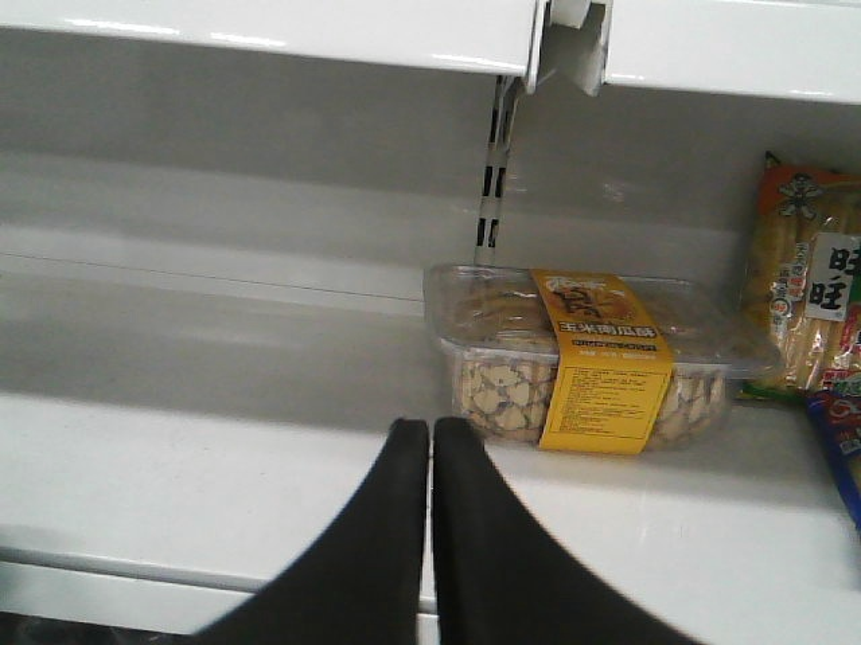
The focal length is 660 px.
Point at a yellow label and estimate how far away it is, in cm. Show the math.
Pixel: (579, 355)
Edge pixels: (558, 363), (673, 358)
Apparent span = sqrt((673 - 558)**2 + (363 - 358)**2) = 115 px
Actual span ~ 7.3 cm
Distance = focal length * actual span / apparent span = 660 * 7.3 / 115 = 41.9 cm
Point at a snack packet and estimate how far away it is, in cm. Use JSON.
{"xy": [807, 282], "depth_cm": 54.4}
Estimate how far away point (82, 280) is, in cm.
68.4
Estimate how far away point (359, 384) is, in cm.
54.0
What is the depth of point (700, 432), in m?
0.47
